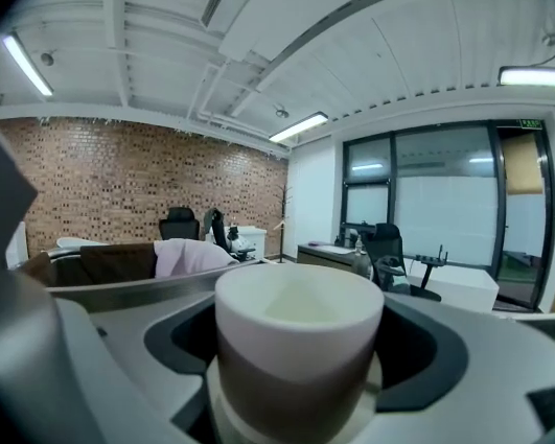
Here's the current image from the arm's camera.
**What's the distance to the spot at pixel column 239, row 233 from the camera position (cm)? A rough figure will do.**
297 centimeters.

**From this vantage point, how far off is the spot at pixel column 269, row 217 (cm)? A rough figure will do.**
384 centimeters.

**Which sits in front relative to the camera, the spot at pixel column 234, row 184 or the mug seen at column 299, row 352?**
The mug seen at column 299, row 352.

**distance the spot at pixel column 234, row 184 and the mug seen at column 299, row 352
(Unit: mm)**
3481 millimeters.

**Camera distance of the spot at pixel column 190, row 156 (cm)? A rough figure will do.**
275 centimeters.

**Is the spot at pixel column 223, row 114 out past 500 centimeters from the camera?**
No.

